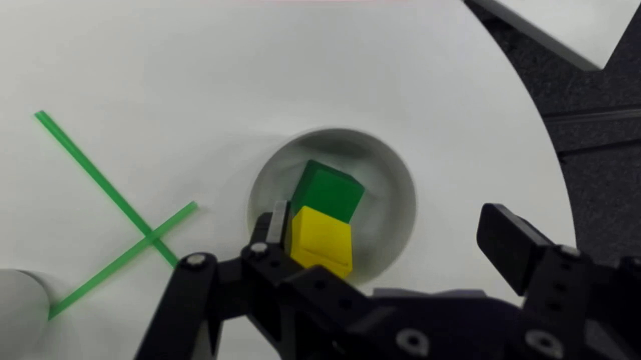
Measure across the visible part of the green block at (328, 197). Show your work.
Physical size ≈ 6.3 cm
Edges: (297, 184), (355, 209)
Size in the image = √((355 − 297)² + (209 − 184)²) = 63 px
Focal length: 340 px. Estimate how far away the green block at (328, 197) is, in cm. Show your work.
Distance from the camera = focal length × physical size / size in the image = 340 × 6.3 / 63 = 34.0 cm
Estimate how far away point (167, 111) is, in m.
0.327
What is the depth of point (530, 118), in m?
0.399
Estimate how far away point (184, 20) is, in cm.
31.2
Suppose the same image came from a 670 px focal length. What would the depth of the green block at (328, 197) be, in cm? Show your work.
Distance from the camera = focal length × physical size / size in the image = 670 × 6.3 / 63 = 67.0 cm
